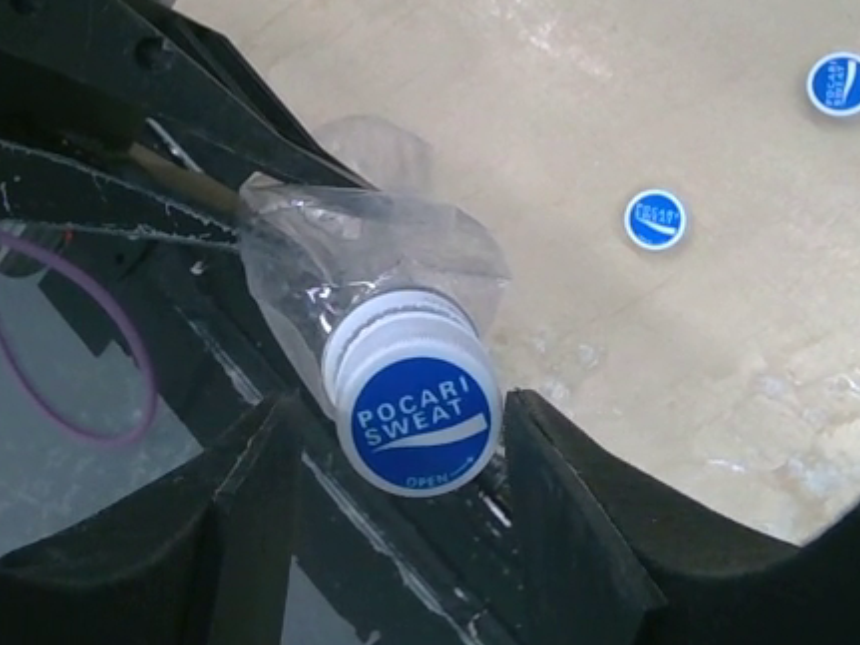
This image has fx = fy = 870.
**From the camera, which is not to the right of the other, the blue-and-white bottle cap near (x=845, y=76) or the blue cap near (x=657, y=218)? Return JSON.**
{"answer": "the blue cap"}

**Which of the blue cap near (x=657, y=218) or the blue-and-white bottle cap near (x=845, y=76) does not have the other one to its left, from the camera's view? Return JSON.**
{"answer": "the blue cap"}

